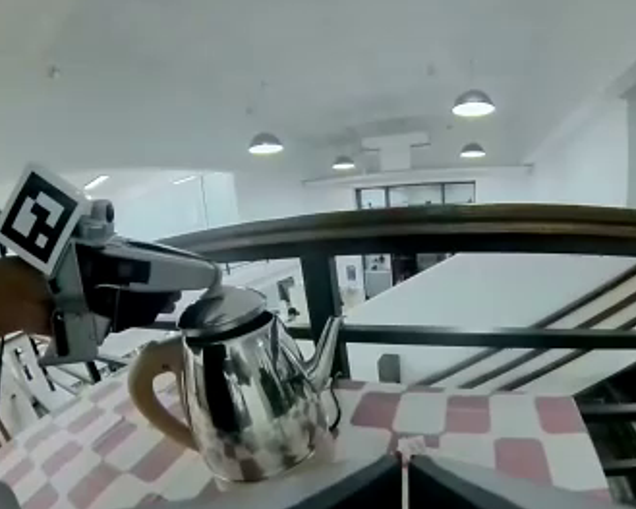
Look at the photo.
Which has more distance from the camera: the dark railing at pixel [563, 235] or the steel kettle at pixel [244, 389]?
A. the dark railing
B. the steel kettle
A.
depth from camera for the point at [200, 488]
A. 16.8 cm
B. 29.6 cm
B.
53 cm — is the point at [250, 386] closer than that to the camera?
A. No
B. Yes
B.
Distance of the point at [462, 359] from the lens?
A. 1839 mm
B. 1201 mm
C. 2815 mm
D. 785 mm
A.
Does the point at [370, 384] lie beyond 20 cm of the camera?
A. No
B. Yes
B.
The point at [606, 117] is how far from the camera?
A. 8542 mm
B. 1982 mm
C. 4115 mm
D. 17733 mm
B.
